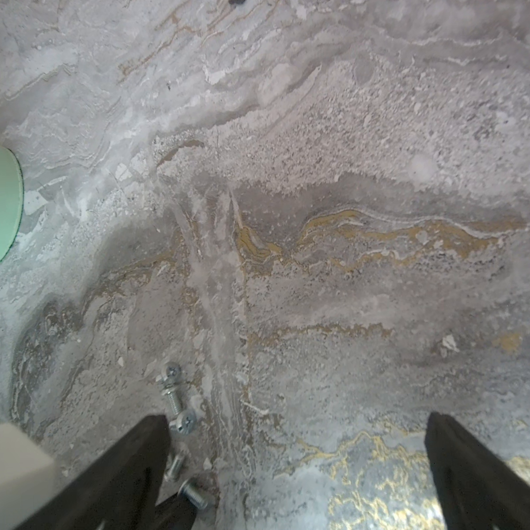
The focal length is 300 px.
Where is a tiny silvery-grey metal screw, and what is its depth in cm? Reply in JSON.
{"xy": [200, 499], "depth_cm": 16.8}
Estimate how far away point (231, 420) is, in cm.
16.4
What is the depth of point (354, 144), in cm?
14.7
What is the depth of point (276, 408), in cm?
15.4
